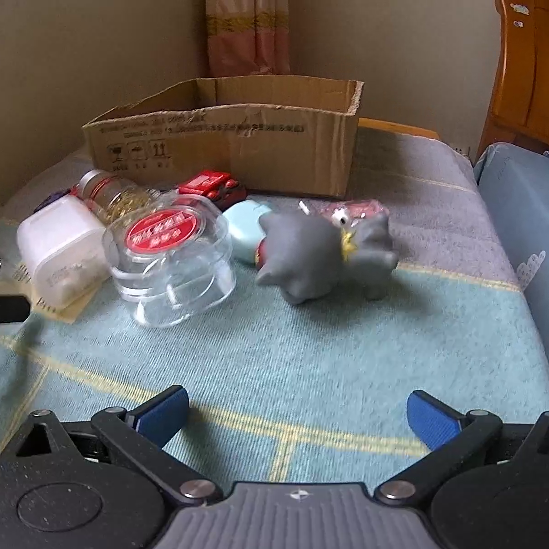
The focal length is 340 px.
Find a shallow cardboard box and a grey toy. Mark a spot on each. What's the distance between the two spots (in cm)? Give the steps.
Shallow cardboard box: pixel (283, 134), depth ≈ 23.2 cm
Grey toy: pixel (306, 253), depth ≈ 16.9 cm
Offset in the image plane ≈ 10.7 cm
Depth offset = 23.2 - 16.9 = 6.3 cm
Total distance = √(offset in the image plane² + depth offset²) = √(10.7² + 6.3²) = 12.4 cm
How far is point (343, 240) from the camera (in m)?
0.175
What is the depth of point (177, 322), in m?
0.183
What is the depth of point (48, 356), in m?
0.161
